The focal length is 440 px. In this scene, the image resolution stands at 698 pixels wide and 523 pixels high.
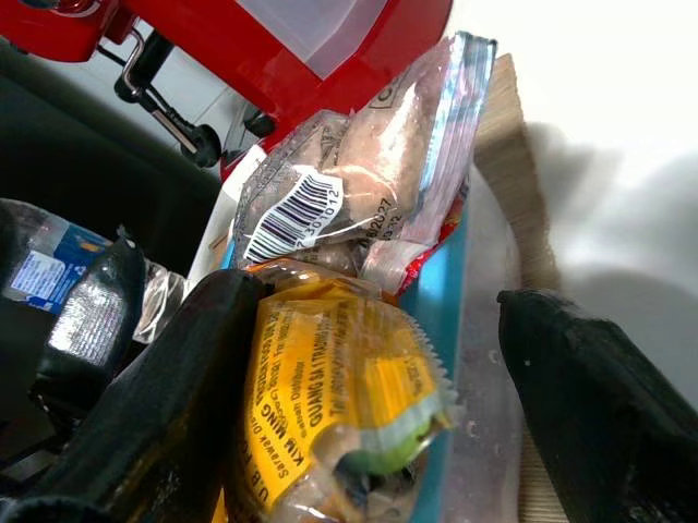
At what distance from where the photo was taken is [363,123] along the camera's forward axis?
0.338 ft

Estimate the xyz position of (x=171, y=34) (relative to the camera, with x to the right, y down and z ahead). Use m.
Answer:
(-0.126, -0.159, 0.311)

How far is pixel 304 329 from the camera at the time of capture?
72 mm

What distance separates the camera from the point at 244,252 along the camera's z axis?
11.7 cm

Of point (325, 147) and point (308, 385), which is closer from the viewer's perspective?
point (308, 385)

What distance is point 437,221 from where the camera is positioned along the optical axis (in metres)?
0.105

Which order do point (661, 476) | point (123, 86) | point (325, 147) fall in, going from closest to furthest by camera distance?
point (661, 476) < point (325, 147) < point (123, 86)

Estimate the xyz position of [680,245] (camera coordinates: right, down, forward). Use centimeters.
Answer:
(11.2, -0.4, 14.7)

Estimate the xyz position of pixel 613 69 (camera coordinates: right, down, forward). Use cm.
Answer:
(12.6, -8.9, 20.7)

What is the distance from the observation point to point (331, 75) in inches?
12.64

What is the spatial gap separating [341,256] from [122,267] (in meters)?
0.106

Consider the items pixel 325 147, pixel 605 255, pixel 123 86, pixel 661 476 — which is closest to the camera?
pixel 661 476

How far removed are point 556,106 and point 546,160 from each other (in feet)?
0.115

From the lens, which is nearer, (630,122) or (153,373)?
(153,373)

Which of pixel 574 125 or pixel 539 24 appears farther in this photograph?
pixel 539 24

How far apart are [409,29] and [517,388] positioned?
0.988 feet

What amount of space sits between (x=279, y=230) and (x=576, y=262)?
0.406 feet

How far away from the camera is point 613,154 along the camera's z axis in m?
0.184

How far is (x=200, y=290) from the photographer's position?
0.264 feet

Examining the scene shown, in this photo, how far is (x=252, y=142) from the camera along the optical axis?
0.422 m

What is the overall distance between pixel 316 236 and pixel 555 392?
0.198ft

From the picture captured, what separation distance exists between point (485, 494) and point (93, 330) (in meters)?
0.148

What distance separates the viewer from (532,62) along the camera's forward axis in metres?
0.249
